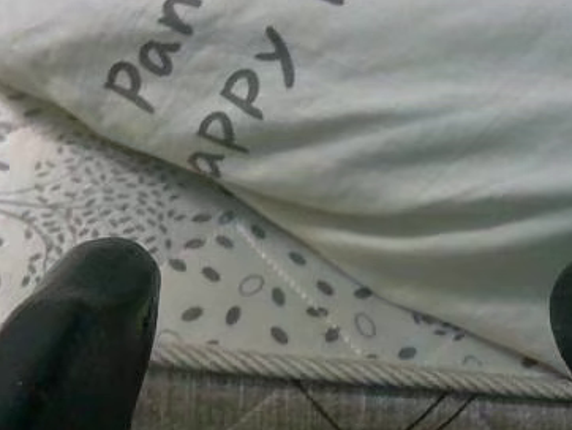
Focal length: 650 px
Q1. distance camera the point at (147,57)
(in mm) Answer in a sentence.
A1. Measured from the camera, the point at (147,57) is 259 mm away.

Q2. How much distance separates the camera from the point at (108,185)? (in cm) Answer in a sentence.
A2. The point at (108,185) appears at a camera distance of 29.8 cm.

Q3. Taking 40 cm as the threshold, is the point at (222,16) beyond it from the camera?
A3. nope

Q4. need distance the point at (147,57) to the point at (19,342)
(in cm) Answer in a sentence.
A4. In the real scene, the point at (147,57) and the point at (19,342) are separated by 20.5 cm, point to point.

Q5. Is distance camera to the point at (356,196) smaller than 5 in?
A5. nope

